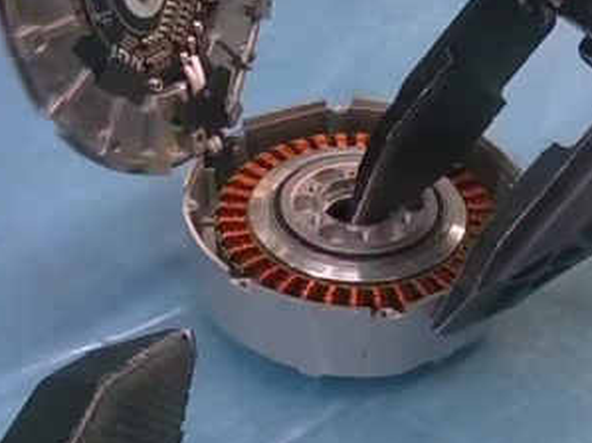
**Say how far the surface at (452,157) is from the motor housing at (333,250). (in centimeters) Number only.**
4.2

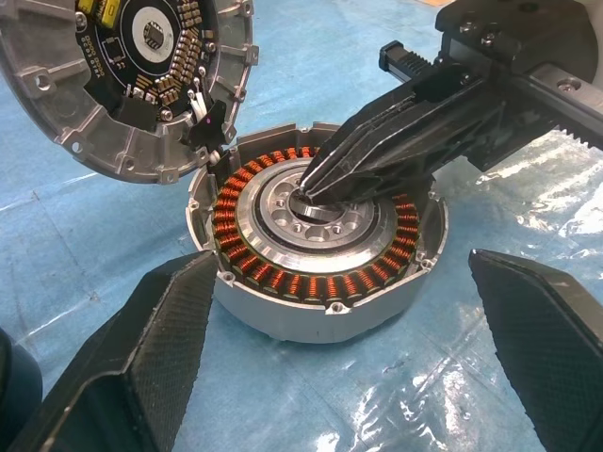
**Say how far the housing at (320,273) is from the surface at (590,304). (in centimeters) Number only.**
7.0

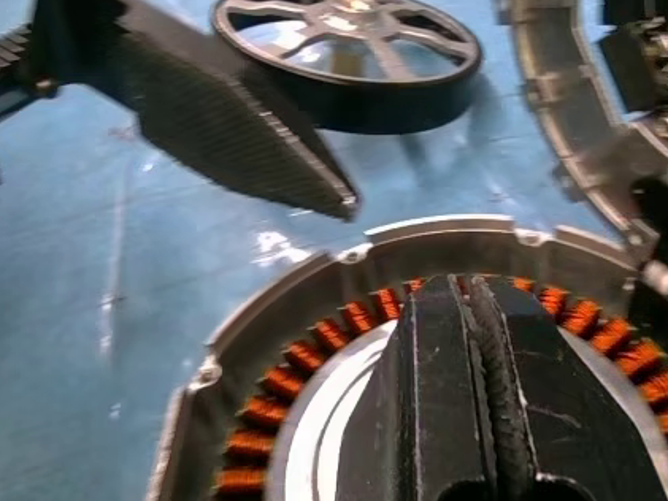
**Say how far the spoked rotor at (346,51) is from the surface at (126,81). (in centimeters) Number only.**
7.8

